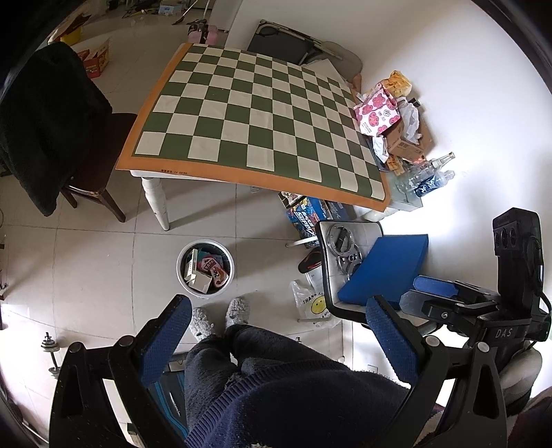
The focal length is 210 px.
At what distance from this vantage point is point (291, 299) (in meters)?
1.271

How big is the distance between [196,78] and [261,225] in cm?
93.3

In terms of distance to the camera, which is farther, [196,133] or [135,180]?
[135,180]

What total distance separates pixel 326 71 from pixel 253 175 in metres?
1.305

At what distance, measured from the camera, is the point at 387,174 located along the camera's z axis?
0.784 meters

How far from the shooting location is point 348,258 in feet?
3.126

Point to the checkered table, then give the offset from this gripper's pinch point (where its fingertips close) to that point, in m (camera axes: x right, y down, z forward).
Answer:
[255,113], offset (-0.067, -0.415, 0.451)

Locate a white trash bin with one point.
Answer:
[205,268]

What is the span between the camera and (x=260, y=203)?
1353mm

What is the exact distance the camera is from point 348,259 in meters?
0.955

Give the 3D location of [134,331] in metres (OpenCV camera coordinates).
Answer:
(-0.762, 0.513, 0.854)

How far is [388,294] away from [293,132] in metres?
0.679

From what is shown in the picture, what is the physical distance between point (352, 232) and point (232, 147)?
718mm

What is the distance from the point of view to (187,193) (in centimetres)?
117.0

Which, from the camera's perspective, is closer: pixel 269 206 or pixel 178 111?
pixel 178 111

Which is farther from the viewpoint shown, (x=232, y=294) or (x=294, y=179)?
(x=232, y=294)

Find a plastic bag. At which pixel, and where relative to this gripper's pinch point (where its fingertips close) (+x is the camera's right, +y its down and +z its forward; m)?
[311, 303], offset (0.201, 0.372, 1.076)

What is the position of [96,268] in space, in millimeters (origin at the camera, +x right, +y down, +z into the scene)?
(-998, 184, 840)

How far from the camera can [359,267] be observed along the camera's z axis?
957 mm

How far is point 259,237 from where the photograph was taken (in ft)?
4.238
